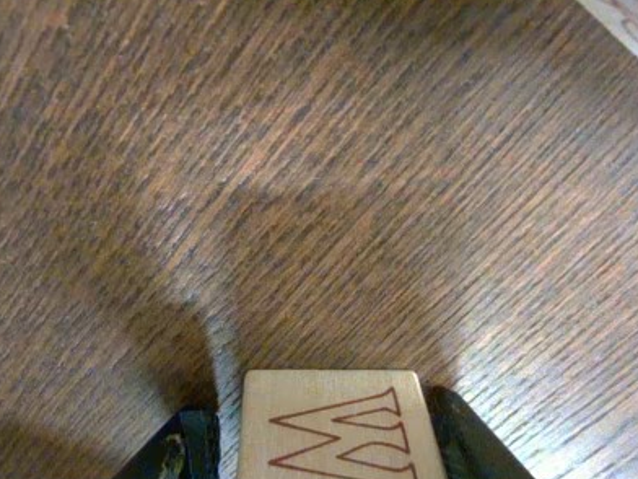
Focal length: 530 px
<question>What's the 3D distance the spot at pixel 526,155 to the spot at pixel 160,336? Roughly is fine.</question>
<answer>6cm.</answer>
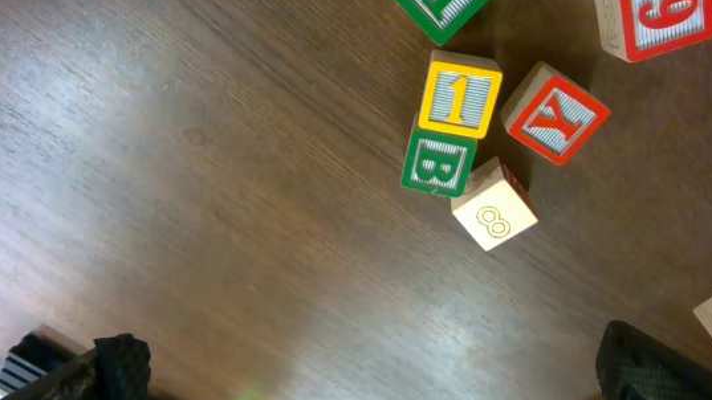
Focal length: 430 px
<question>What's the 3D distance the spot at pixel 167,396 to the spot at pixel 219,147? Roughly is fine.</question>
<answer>25cm.</answer>
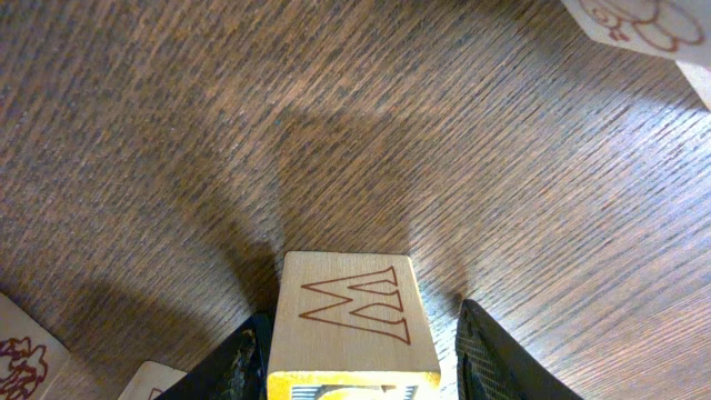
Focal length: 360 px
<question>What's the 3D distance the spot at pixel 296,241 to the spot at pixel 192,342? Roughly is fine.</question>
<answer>5cm.</answer>
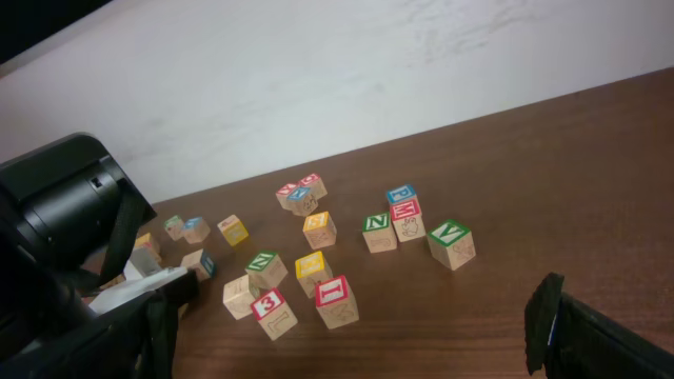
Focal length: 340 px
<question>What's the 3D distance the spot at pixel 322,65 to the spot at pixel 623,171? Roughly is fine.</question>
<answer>43cm.</answer>
